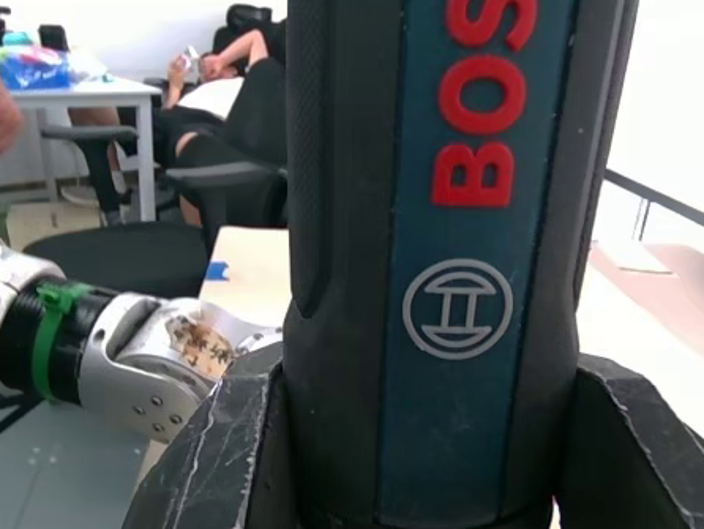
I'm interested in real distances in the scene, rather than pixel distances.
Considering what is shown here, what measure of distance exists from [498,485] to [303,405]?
0.085ft

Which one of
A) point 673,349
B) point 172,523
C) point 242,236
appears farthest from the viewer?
point 242,236

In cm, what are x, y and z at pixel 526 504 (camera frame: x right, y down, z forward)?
(2.3, 3.1, 7.8)

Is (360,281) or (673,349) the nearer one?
(360,281)

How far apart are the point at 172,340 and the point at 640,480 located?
23.0 cm

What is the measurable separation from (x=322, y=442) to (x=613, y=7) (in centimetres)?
5.6

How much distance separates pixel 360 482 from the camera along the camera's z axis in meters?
0.074

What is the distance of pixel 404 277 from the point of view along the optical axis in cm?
6.4

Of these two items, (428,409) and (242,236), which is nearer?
(428,409)

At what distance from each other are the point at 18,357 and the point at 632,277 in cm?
56.4

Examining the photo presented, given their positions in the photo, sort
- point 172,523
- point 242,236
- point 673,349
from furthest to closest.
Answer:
point 242,236 → point 673,349 → point 172,523

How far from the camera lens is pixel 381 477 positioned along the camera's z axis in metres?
0.073

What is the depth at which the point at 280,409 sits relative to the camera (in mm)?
77

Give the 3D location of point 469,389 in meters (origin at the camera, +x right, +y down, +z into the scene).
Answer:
(0.013, 0.014, 0.068)

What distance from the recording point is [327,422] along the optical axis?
0.073 m

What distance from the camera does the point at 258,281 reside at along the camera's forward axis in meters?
0.559

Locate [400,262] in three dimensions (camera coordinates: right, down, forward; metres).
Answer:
(0.005, 0.000, 0.063)

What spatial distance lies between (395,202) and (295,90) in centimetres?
1.6

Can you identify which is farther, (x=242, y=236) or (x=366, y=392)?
(x=242, y=236)

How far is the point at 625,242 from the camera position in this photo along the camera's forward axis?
74.7 cm

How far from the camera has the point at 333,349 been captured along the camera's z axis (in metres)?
0.069

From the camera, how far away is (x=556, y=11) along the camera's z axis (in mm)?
58

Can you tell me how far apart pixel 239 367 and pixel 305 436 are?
1.4 cm
